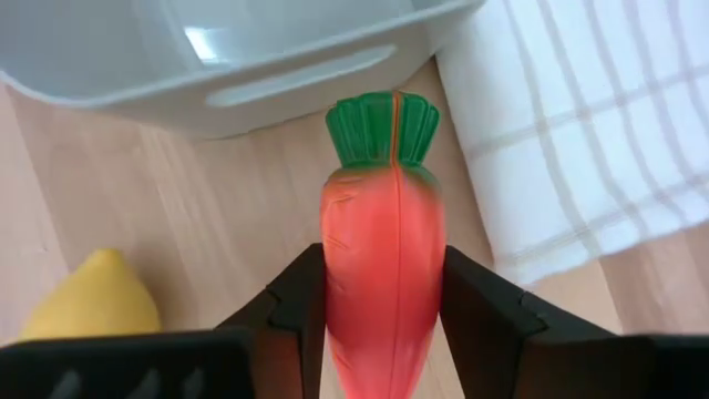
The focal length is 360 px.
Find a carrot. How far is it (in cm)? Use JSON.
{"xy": [382, 226], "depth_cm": 8.7}
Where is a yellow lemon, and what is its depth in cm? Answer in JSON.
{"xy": [100, 304], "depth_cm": 12.6}
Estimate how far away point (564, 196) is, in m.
0.152
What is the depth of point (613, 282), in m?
0.169
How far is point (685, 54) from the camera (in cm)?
16.3
